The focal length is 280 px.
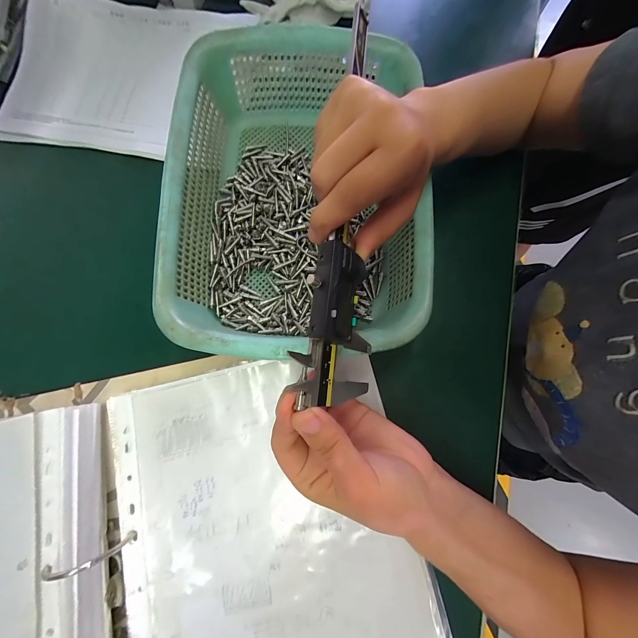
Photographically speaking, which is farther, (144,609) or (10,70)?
(10,70)

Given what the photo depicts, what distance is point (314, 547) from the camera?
0.238m

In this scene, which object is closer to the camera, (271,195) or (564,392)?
(564,392)

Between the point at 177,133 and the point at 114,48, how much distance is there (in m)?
0.254

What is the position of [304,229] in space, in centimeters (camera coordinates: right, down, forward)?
(-1.5, -9.3, 29.4)

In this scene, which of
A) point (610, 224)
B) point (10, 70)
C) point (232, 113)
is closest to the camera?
point (610, 224)

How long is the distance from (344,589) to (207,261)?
313 mm

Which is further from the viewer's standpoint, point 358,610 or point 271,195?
point 271,195

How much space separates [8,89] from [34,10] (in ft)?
0.328

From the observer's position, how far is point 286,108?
31.9 cm

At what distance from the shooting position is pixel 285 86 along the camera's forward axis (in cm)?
29.9

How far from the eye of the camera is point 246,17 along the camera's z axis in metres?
0.357

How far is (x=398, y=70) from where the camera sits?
10.83 inches

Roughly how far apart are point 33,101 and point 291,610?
0.607 metres

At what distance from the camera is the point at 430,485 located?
174 mm

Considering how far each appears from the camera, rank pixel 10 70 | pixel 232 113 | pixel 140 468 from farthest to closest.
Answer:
1. pixel 10 70
2. pixel 232 113
3. pixel 140 468

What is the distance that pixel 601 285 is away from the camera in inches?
8.07

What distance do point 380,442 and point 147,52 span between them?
1.731 ft

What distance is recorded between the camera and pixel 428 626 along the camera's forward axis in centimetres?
22.1

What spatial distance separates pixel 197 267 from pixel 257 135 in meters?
0.175

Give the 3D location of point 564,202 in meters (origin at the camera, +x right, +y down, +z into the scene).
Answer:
(0.406, -0.192, 0.468)

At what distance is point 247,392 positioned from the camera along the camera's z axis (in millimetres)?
261

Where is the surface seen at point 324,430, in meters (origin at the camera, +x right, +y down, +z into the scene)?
(0.003, 0.061, 0.153)
